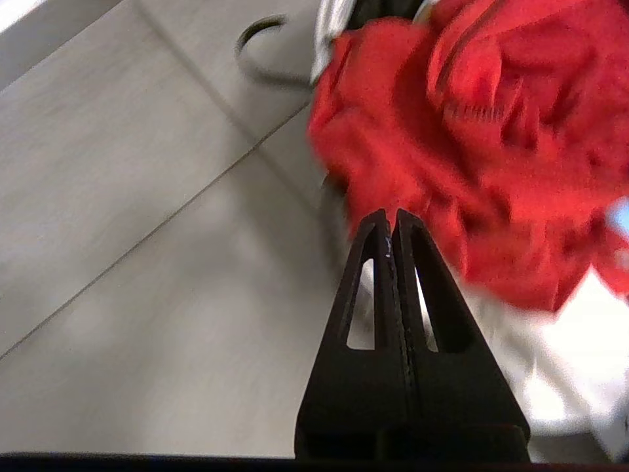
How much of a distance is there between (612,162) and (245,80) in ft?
1.532

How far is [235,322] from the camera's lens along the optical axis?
59.0cm

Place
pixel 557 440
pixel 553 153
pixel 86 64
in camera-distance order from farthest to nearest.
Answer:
pixel 86 64
pixel 557 440
pixel 553 153

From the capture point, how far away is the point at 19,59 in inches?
19.44

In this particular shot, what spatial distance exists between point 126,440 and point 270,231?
1.079 feet

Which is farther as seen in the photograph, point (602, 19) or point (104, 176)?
point (104, 176)

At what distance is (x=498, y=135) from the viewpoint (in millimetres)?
221

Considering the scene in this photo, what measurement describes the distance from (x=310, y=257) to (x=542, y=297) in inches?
14.64

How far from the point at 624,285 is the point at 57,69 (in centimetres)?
62.1

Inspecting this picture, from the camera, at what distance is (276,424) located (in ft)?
1.969

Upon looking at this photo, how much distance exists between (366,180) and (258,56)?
0.412 metres

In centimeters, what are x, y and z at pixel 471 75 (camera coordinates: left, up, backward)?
(-8.2, 8.4, -22.0)

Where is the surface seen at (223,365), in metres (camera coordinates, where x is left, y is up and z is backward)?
(0.120, -0.171, -0.587)

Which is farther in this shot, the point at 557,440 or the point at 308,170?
the point at 308,170

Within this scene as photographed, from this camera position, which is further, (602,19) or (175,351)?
(175,351)

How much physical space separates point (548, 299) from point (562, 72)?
0.459 feet

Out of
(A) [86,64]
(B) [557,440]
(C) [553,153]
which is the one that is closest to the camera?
(C) [553,153]

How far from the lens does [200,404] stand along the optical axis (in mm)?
585

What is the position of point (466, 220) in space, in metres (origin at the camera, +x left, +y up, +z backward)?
(-0.087, 0.009, -0.241)

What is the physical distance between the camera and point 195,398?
0.585 m

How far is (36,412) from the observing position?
22.19 inches

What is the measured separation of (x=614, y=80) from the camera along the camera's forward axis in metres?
0.240

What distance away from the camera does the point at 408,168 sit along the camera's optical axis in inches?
9.18
